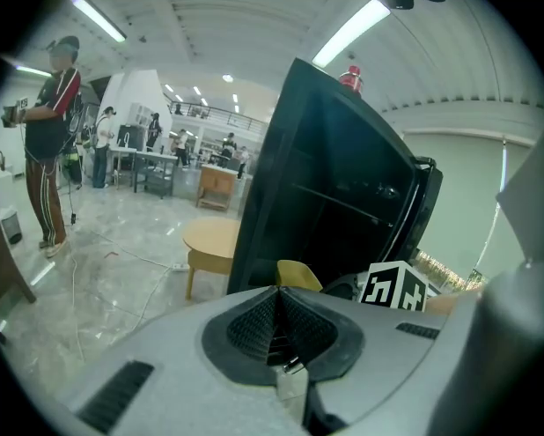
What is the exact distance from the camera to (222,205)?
7.443 ft

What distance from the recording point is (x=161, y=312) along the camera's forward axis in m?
0.566

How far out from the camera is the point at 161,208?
1660 mm

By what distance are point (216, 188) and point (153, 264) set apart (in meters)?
1.556

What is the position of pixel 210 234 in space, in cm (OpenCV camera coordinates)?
(-37.0, 10.1, 76.2)

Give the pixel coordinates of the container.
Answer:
(297, 275)

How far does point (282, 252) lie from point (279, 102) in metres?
0.533

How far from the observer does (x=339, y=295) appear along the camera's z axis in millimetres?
219

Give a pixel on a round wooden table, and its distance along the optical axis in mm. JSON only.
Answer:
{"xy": [211, 239], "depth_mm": 728}

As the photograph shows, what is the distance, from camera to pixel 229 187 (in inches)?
85.09

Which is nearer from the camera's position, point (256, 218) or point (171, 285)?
point (256, 218)

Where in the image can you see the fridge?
(331, 188)

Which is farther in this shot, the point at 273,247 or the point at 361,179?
the point at 273,247

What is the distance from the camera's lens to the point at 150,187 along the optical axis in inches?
80.16

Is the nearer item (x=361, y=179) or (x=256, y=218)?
(x=256, y=218)

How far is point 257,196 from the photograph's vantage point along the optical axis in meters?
0.166

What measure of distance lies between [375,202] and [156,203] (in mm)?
2538

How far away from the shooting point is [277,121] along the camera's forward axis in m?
0.139

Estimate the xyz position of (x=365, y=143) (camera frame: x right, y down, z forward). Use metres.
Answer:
(0.187, -0.150, 0.213)

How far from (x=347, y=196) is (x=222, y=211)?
2186 millimetres
